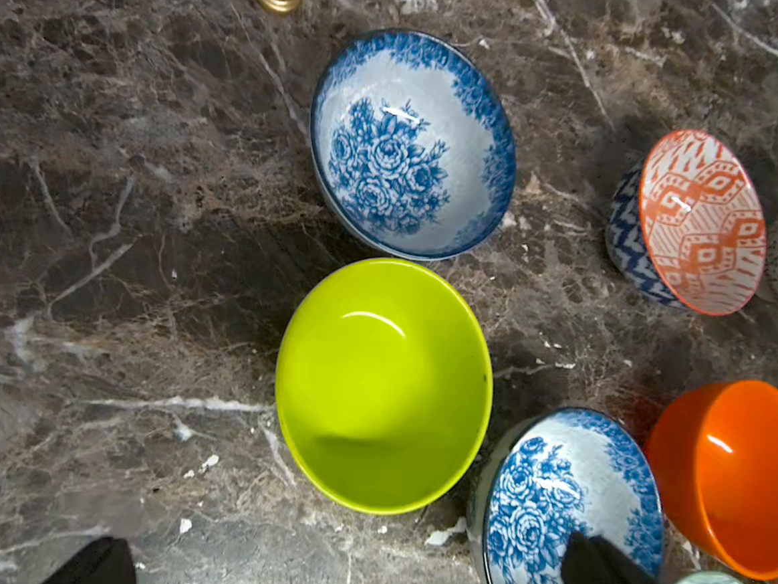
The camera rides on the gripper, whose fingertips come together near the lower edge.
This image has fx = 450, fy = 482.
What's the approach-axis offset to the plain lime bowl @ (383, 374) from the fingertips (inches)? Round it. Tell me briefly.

Roughly 6 inches ahead of the tips.

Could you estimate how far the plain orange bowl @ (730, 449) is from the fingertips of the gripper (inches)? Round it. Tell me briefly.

Distance is 14 inches.

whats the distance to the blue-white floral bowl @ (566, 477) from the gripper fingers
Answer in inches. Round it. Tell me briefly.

Looks like 9 inches.

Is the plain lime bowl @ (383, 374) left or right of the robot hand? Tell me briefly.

I'd say right.

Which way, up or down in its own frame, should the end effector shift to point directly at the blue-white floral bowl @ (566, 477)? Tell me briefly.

Shift down.

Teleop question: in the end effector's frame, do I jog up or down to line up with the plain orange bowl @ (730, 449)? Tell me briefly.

It's down in the gripper's frame.

